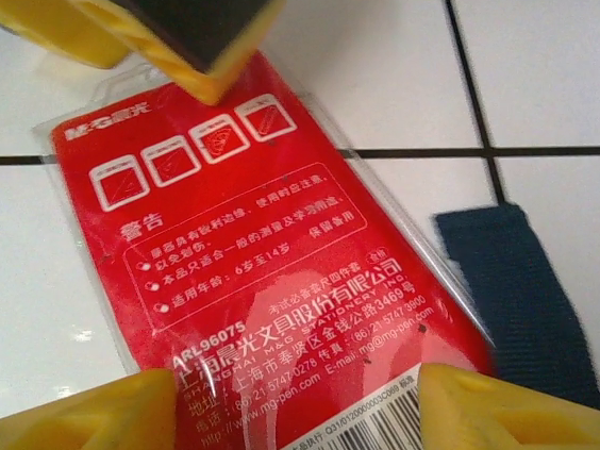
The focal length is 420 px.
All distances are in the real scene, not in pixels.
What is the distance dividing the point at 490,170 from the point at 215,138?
0.283 ft

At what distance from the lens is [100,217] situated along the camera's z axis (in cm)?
11.9

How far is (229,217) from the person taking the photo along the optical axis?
0.386 ft

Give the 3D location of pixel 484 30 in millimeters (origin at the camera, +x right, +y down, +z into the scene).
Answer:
(71, -74, 164)

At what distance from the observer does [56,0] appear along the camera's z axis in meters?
0.139

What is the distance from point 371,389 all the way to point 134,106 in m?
0.114

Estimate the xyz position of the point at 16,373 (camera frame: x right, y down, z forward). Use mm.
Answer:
(-73, 38, 104)

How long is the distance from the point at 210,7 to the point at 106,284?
74 millimetres

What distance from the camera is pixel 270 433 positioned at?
9.4 cm

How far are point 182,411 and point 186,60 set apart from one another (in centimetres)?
8.2

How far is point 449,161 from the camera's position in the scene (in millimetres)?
134

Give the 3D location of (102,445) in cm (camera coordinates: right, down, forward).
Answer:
(-2.9, 3.2, 5.9)

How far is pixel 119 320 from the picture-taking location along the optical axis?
105mm

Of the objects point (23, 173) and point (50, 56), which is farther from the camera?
point (50, 56)

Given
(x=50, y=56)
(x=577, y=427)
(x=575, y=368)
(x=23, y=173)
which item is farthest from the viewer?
(x=50, y=56)

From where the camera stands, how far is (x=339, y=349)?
10.2cm

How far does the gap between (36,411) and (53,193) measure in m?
0.082

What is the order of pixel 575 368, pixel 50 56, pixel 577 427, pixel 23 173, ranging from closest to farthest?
pixel 577 427
pixel 575 368
pixel 23 173
pixel 50 56

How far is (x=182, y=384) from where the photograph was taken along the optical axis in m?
0.097

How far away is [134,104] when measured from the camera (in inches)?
5.50

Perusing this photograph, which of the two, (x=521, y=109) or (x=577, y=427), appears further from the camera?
(x=521, y=109)

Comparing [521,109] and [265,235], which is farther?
[521,109]

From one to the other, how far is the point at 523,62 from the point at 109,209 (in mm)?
151
